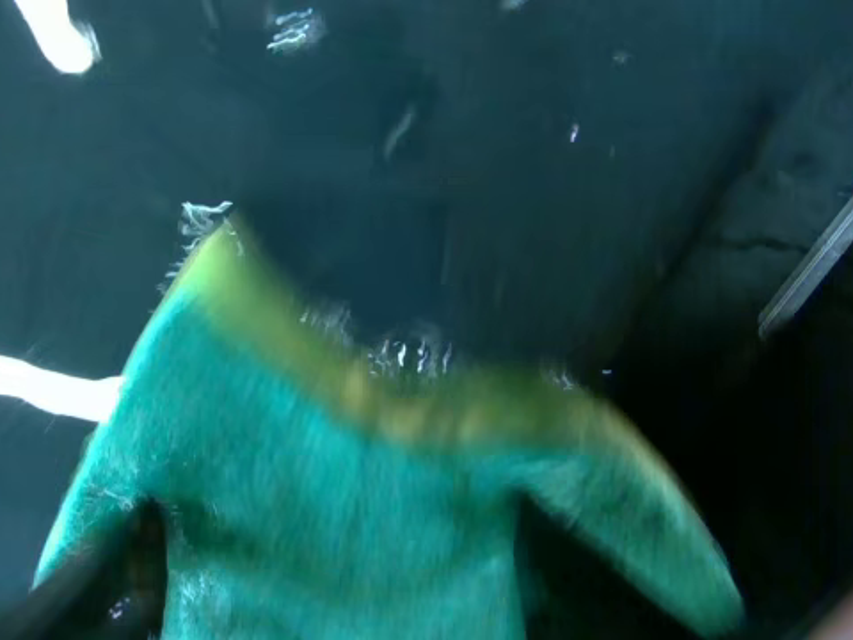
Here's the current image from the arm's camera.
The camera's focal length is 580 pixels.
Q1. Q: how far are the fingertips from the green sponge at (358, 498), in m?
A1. roughly 0.006 meters

